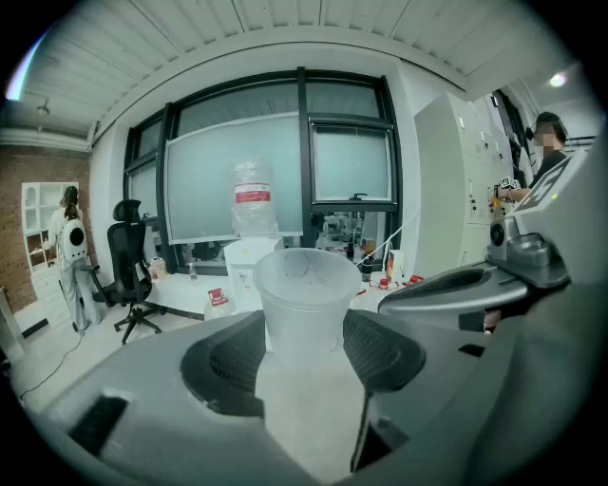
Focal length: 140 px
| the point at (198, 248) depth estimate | 59.4 in. |
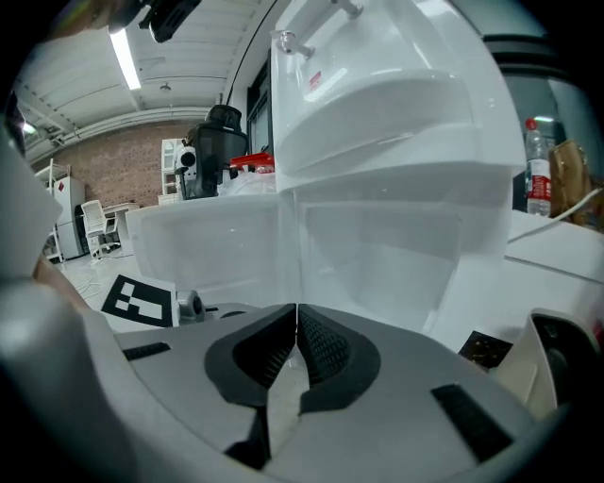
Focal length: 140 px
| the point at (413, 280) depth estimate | 10.0 in. |
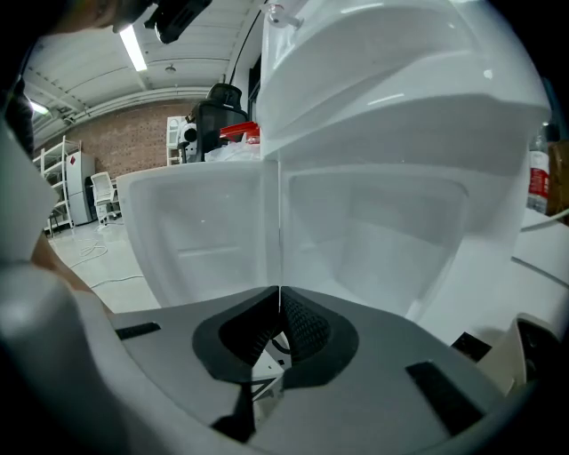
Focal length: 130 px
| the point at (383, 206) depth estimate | 9.0 in. |
